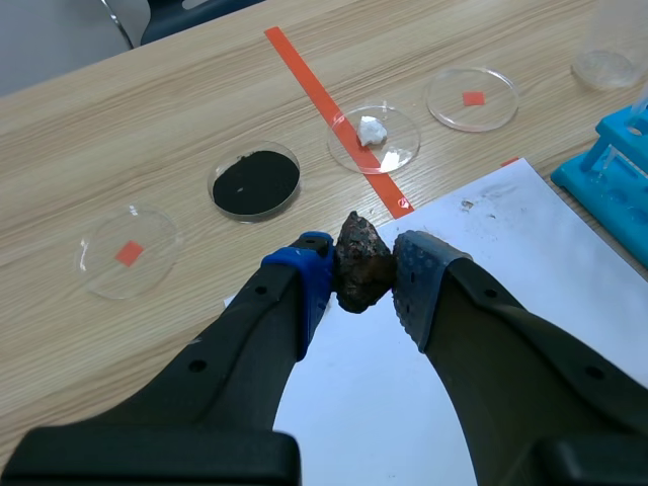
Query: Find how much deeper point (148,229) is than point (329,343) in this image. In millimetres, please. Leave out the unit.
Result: 65
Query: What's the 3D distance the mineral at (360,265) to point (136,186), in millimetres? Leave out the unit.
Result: 334
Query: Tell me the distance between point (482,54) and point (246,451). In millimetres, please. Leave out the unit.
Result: 501
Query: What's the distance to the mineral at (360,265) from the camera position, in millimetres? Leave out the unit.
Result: 134
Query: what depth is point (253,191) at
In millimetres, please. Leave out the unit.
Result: 372
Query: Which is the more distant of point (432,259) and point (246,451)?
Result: point (432,259)
